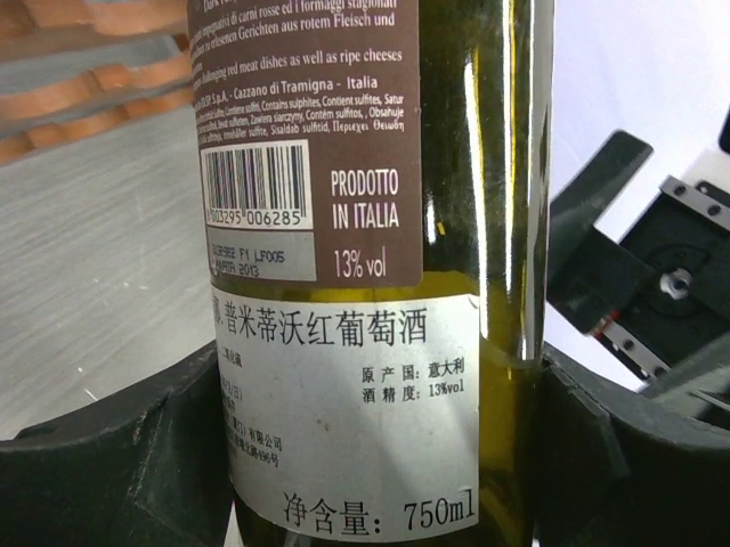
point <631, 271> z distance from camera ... 24.9 centimeters
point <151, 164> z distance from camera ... 52.4 centimeters
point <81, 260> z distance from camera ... 44.9 centimeters
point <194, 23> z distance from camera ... 8.9 centimeters
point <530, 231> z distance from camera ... 8.9 centimeters
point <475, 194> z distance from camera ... 8.1 centimeters
